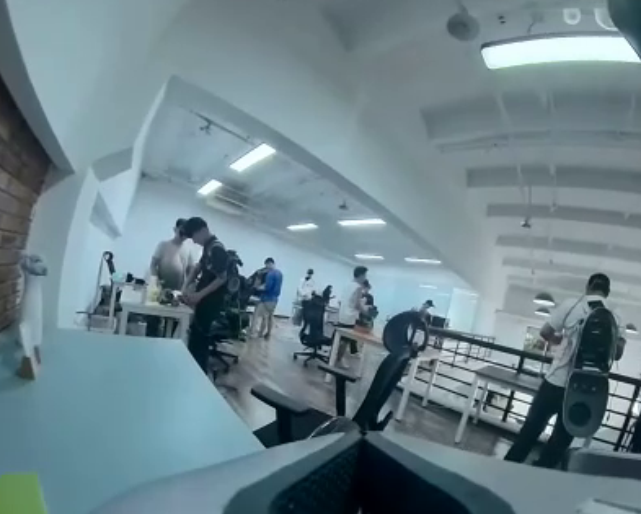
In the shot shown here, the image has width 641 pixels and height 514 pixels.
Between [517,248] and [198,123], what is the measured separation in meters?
6.209

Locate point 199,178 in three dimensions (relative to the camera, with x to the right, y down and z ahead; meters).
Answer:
(-2.535, -1.693, 5.110)

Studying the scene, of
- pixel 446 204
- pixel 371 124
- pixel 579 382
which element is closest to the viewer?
pixel 579 382

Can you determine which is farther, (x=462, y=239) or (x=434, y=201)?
(x=462, y=239)

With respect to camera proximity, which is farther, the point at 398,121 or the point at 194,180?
the point at 194,180

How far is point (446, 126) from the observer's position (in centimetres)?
260.2

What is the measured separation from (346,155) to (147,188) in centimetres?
438.5

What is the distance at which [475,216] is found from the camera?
4.264 m

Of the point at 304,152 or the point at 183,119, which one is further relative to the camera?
the point at 183,119

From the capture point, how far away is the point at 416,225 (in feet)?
9.413

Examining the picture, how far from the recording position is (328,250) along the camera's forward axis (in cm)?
528.1

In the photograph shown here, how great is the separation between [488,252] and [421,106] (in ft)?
11.849

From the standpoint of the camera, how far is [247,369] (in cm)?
282.3

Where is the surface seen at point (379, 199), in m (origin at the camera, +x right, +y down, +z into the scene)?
(0.557, -0.568, 2.375)

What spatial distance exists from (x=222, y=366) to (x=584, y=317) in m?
3.483

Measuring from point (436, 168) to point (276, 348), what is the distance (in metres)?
3.756

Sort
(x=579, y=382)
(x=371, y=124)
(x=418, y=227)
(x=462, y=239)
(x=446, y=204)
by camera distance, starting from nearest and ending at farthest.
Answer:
(x=579, y=382)
(x=371, y=124)
(x=418, y=227)
(x=446, y=204)
(x=462, y=239)

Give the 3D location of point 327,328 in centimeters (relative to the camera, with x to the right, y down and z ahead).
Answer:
(8.3, 108.1, 362.3)

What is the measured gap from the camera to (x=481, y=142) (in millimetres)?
2531

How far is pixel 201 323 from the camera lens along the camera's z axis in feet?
7.073

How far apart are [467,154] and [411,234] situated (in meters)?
1.550

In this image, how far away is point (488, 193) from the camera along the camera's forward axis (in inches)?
152.17

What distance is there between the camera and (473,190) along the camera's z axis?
3.913 meters
